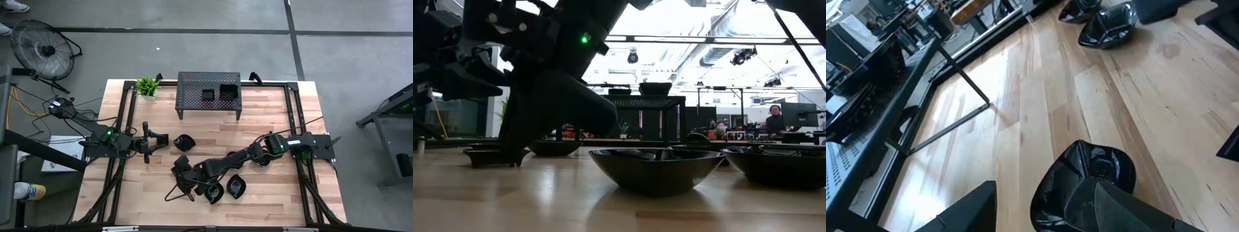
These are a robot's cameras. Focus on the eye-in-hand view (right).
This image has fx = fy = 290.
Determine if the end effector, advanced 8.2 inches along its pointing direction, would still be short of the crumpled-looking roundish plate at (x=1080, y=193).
No.
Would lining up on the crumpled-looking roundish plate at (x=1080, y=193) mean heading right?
Yes.
